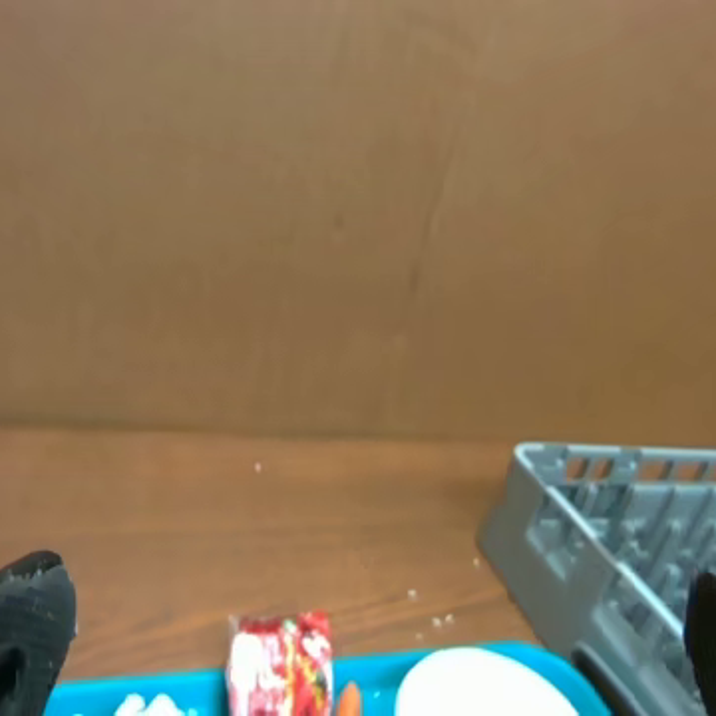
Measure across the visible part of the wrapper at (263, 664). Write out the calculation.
Actual span ≈ 6.5 cm
Opposite edges: (227, 664), (331, 664)
Span in pixels = 331 − 227 = 104 px
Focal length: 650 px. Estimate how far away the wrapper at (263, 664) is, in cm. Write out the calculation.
Depth = focal length × actual span ÷ span in pixels = 650 × 6.5 ÷ 104 = 40.6 cm
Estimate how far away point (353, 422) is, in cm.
76.7
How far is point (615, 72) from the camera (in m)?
0.685
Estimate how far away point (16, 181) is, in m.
0.543
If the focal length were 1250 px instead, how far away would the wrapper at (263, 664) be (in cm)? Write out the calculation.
Depth = focal length × actual span ÷ span in pixels = 1250 × 6.5 ÷ 104 = 78.1 cm
